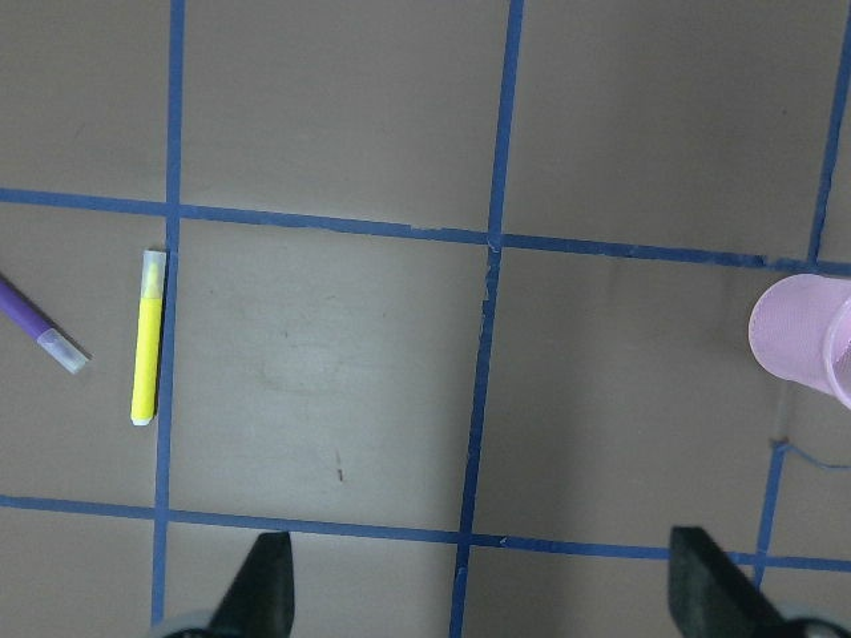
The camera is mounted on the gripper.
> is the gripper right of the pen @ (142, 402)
Yes.
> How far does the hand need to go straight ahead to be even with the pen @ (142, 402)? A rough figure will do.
12 in.
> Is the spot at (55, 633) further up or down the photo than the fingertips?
Down.
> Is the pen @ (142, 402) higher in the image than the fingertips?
Yes.
